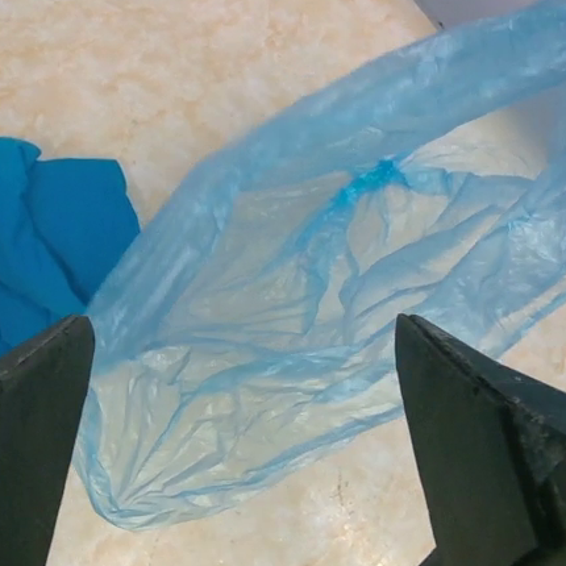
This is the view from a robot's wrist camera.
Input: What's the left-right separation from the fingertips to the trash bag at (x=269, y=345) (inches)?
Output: Best guess: 0.9 in to the right.
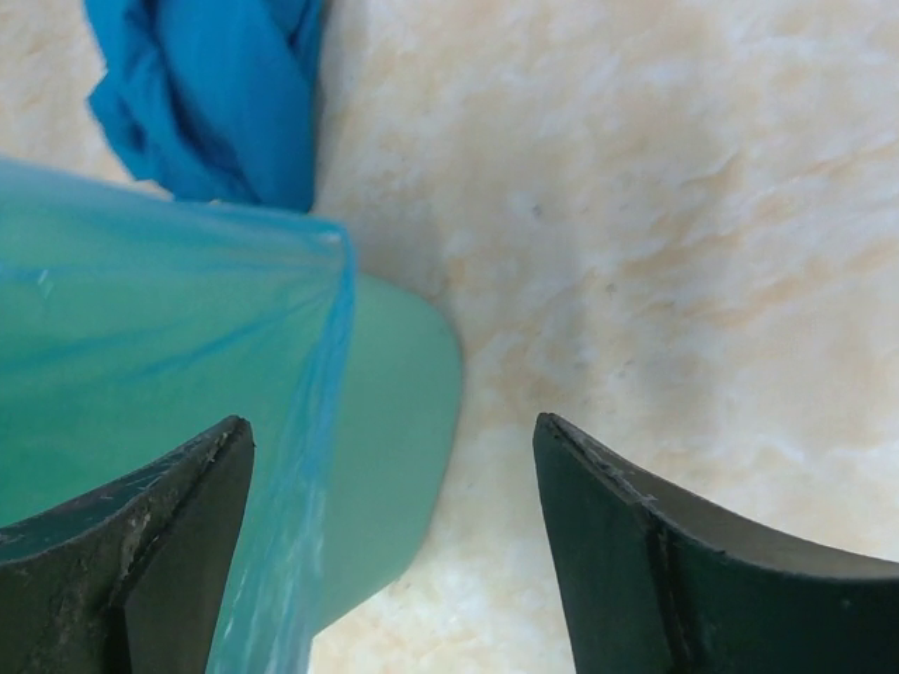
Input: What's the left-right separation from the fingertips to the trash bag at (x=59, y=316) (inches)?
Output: Best guess: 3.3 in to the left.
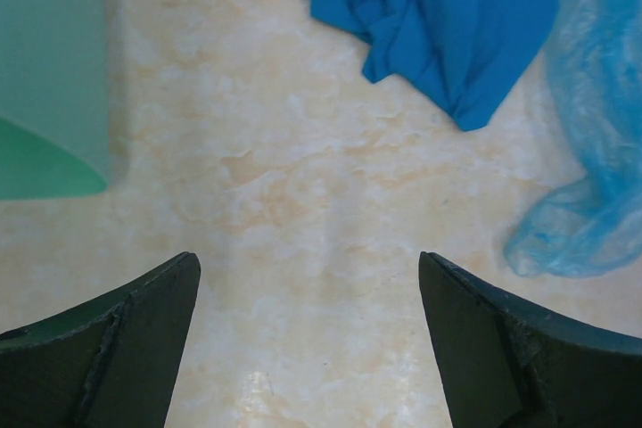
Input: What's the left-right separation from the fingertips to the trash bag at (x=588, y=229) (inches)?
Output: Best guess: 9.7 in to the right.
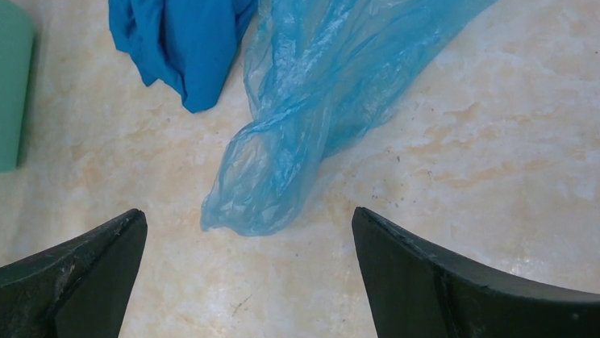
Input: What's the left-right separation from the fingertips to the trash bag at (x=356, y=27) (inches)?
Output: Best guess: 2.8 in to the right.
